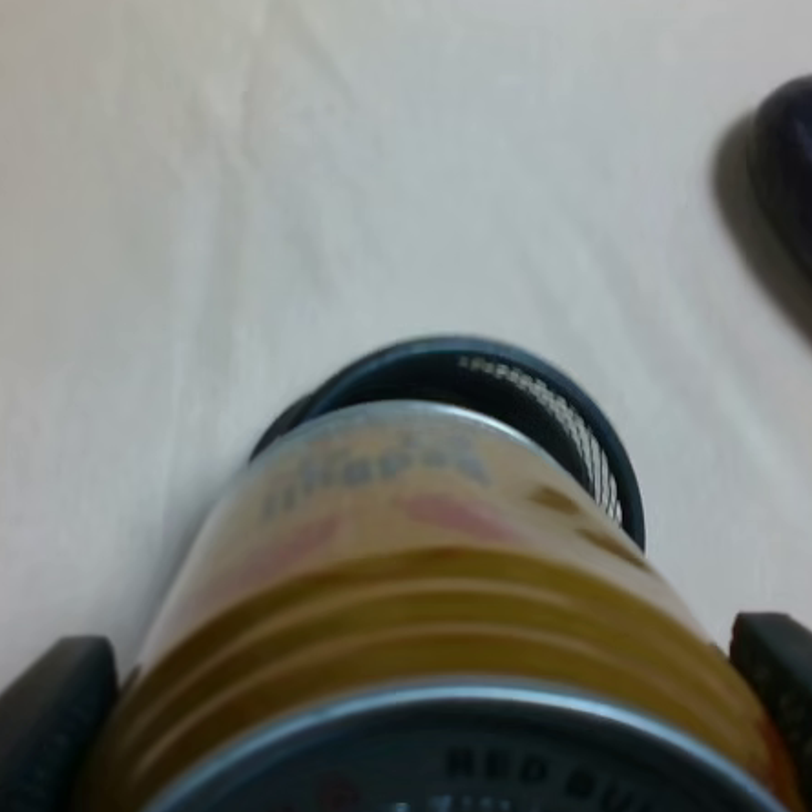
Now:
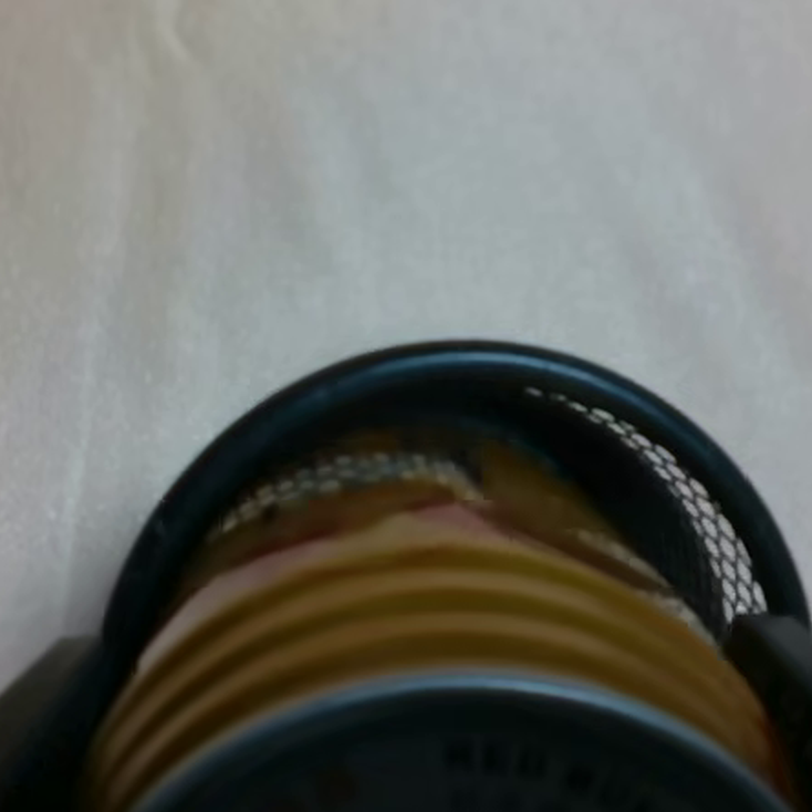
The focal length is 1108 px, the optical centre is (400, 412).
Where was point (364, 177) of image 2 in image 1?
[362, 250]
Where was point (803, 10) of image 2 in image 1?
[652, 140]
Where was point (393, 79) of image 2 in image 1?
[381, 185]
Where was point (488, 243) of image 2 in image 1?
[445, 294]
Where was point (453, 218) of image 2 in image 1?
[422, 277]
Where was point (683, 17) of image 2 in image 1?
[572, 145]
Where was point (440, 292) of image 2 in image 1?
[414, 327]
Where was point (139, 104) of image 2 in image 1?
[212, 201]
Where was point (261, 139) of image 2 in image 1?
[294, 224]
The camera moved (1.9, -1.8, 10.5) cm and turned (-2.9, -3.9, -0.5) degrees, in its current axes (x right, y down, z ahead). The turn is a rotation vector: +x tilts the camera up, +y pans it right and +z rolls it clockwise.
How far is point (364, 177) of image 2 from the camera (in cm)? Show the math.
In image 1: (362, 250)
Lens distortion: small
Without the rotation = (362, 250) rotated by (2.9, 3.9, 0.5) degrees = (439, 192)
Parallax in x = 439 - 364 = 75 px
Pixels from centre = 439 - 400 = 39 px
Depth = (focal length × move right - pixels from centre × move ahead) / parallax = (1108 × 1.9 - 39 × 10.5) / 75 = (2105.2 - 409.5) / 75 = 1695.7 / 75 = 22.6 cm
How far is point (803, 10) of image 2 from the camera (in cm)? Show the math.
In image 1: (652, 140)
Lens distortion: small
Without the rotation = (652, 140) rotated by (2.9, 3.9, 0.5) degrees = (740, 77)
Parallax in y = 77 - 10 = 67 px
Pixels from centre = 77 - 412 = -335 px
Depth = (focal length × move down - pixels from centre × move ahead) / parallax = (1108 × (-1.8) - (-335) × 10.5) / 67 = (-1994.4 - (-3517.5)) / 67 = 1523.1 / 67 = 22.7 cm
